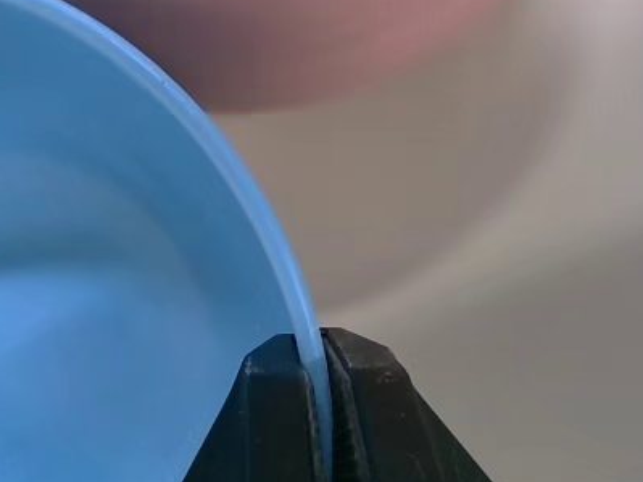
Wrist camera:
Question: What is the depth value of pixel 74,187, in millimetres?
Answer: Pixel 74,187 sits about 117 mm away.

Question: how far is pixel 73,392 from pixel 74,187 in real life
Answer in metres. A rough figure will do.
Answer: I'd say 0.04 m.

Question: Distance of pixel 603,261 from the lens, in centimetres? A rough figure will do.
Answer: Maybe 15 cm.

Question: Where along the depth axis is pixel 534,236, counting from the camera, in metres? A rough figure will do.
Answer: It's about 0.15 m away.

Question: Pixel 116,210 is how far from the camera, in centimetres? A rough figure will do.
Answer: About 12 cm from the camera.

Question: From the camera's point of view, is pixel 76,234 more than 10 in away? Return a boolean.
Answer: False

